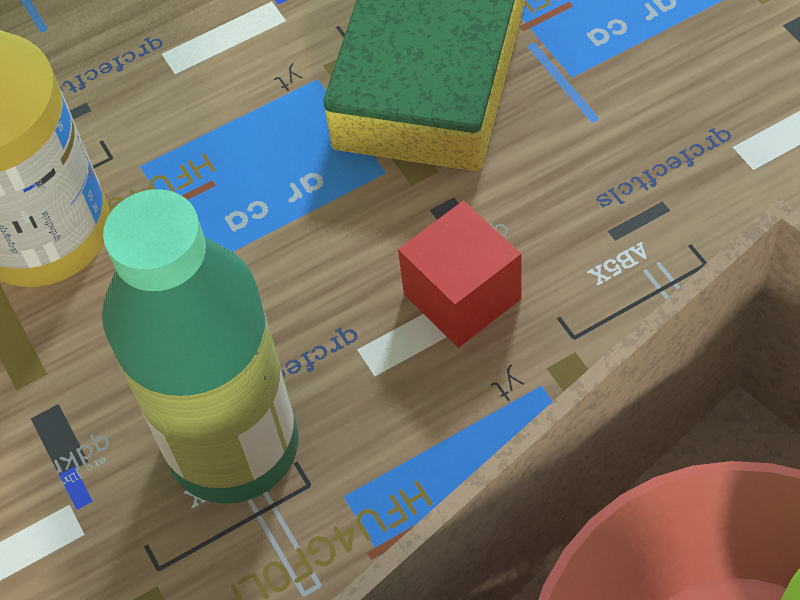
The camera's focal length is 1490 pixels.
Q1. Could you figure out which of the cube seen at 461,273 and the bottle seen at 196,350 is farther away? Answer in a sentence.
A1. The more distant is the cube.

Q2. For this image, determine the depth of the surface at 249,375. Measure in millimeters. Tell me briefly.
A2. Around 513 mm.

Q3. More than 430 mm between the camera and the surface at 245,482?
A3. Yes

Q4. Checking: how far is the surface at 46,492 from my camera right now in millimeters? Tell me briefly.
A4. Depth: 590 mm.

Q5. I'm trying to figure out if the surface at 229,364 or the surface at 400,123 is closer to the camera. Which? Answer in a sentence.
A5. The nearer one is the surface at 229,364.

Q6. Please tell me the depth of the surface at 198,4 as seen from the camera. Measure in millimeters. Tell me briefly.
A6. Around 719 mm.

